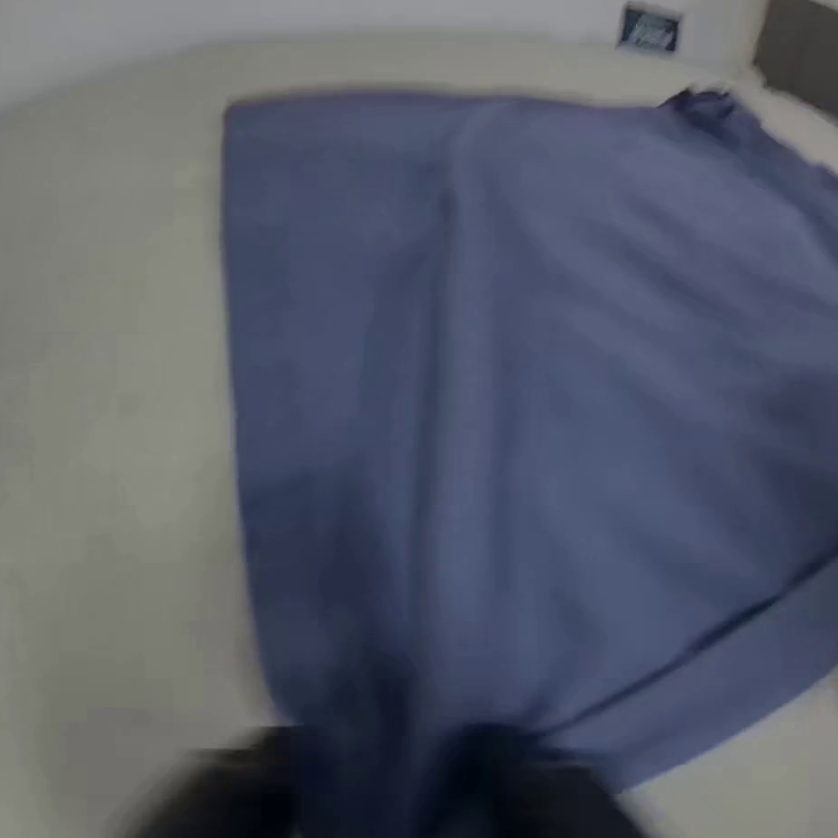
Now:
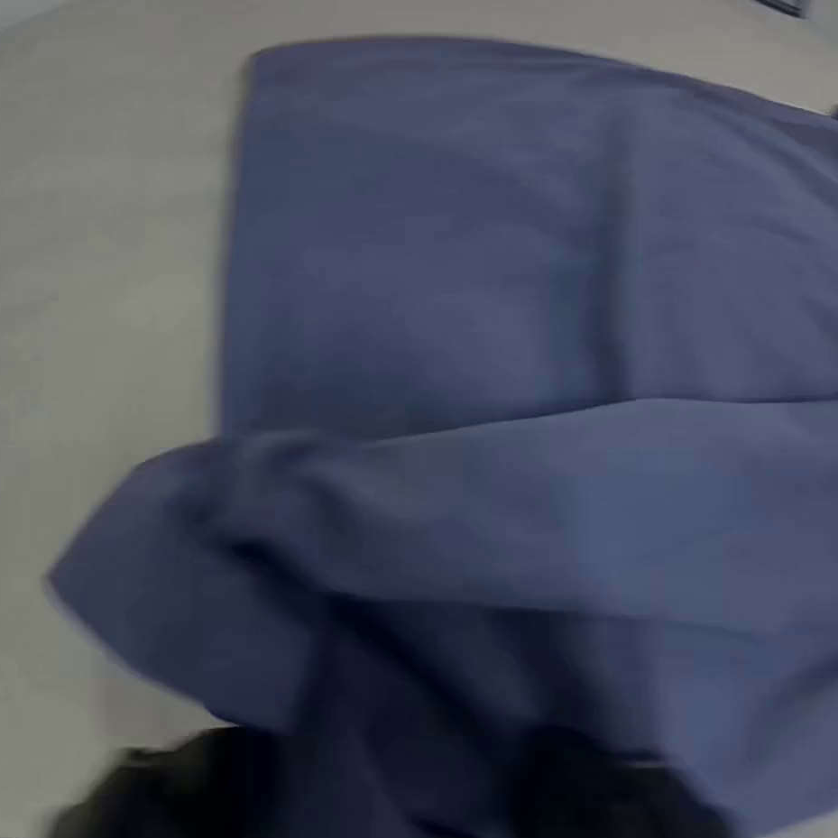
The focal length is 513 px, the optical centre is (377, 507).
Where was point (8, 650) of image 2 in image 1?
[97, 393]
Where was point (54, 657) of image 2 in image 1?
[135, 386]
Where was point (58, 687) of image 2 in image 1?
[136, 400]
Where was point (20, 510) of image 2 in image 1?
[109, 328]
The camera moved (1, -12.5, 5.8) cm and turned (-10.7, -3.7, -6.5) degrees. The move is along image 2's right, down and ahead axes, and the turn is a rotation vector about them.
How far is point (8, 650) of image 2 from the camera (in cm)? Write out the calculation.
In image 1: (97, 393)
Lens distortion: too large to triangulate
Depth by eye ≈ 11.1 cm
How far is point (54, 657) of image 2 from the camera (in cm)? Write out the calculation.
In image 1: (135, 386)
Lens distortion: too large to triangulate
Depth by eye ≈ 11.0 cm
